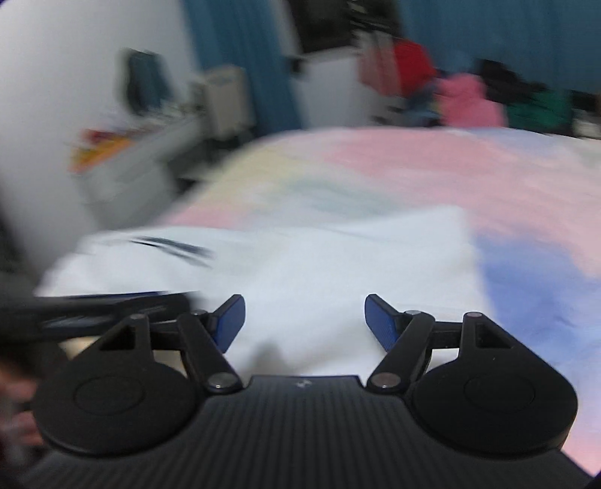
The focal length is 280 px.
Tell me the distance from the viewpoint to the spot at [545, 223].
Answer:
approx. 28.1 centimetres
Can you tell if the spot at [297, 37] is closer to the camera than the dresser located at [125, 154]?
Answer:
nope
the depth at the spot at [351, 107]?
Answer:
approx. 153.5 centimetres
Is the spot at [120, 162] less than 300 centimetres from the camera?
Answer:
yep
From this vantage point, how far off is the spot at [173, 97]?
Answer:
approx. 159.5 centimetres
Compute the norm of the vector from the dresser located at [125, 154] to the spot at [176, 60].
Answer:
approx. 90.8 centimetres
